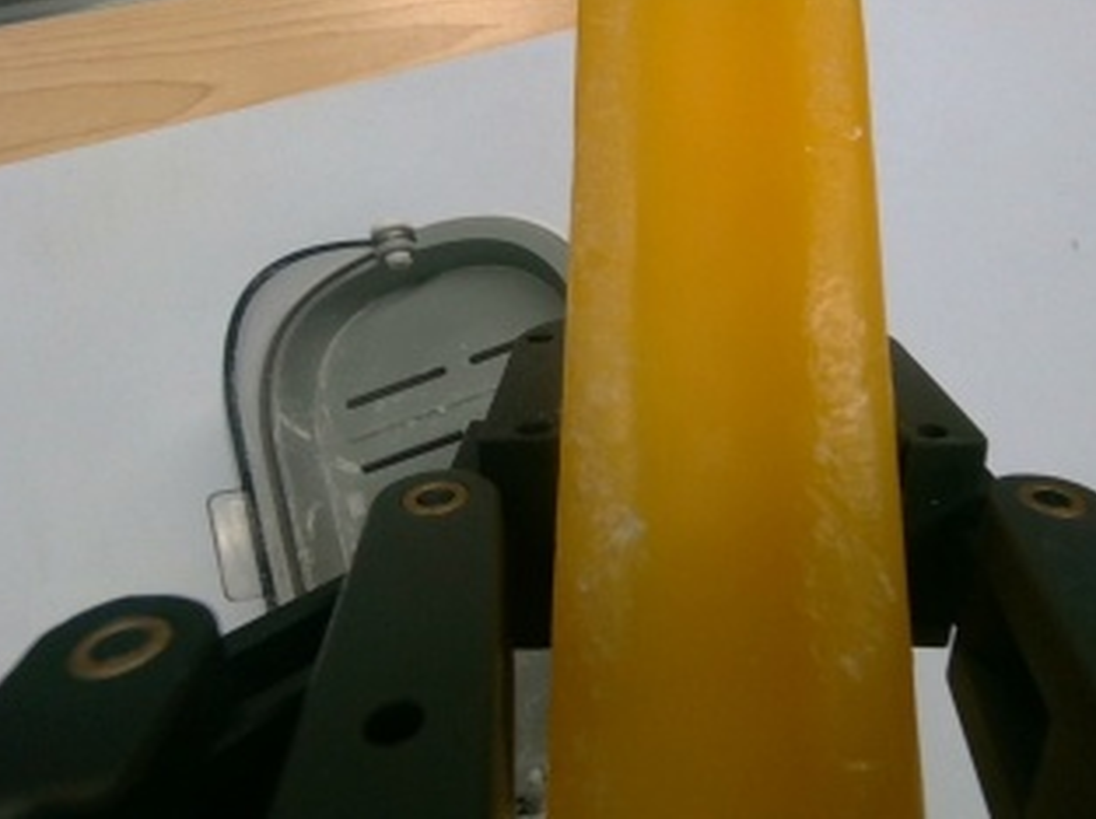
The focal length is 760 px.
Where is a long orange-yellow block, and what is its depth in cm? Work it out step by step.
Position in the image: (730, 617)
Endpoints: (565, 399), (891, 399)
Apparent span = 891 − 565 = 326 px
Actual span ≈ 3.3 cm
Distance = focal length × actual span / apparent span = 760 × 3.3 / 326 = 7.7 cm
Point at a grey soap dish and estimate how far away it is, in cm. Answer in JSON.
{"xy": [379, 320], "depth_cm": 18.3}
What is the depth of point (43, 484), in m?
0.186
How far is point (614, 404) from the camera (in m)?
0.076
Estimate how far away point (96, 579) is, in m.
0.183
